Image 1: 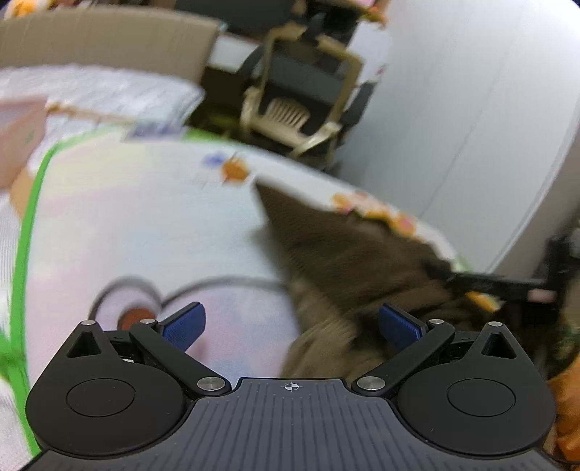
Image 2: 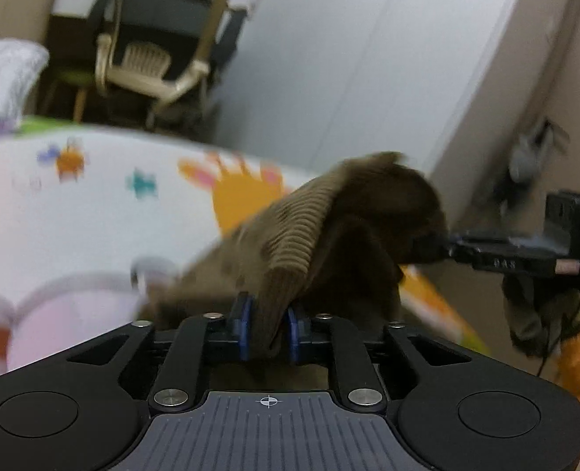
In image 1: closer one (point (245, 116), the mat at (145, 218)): mat at (145, 218)
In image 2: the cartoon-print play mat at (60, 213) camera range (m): 0.275
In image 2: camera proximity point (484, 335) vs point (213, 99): point (484, 335)
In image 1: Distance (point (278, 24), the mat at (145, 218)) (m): 1.562
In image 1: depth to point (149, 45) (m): 0.854
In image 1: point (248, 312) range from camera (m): 0.190
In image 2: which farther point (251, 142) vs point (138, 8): point (251, 142)
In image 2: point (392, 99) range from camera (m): 0.844
